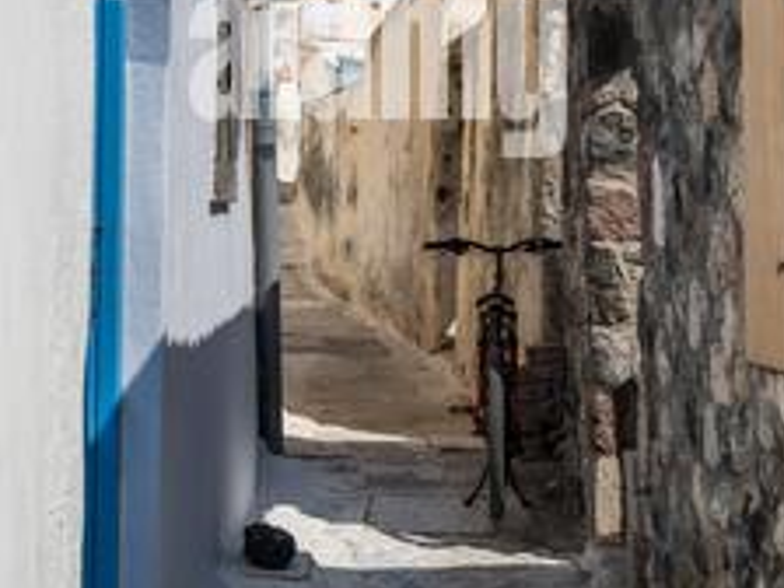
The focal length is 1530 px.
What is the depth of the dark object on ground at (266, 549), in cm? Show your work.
Opposite edges: (242, 547), (297, 547)
Actual size ≈ 20.5 cm
Size in the image = 297 − 242 = 55 px
Depth = focal length × actual size / size in the image = 1530 × 20.5 / 55 = 570.3 cm
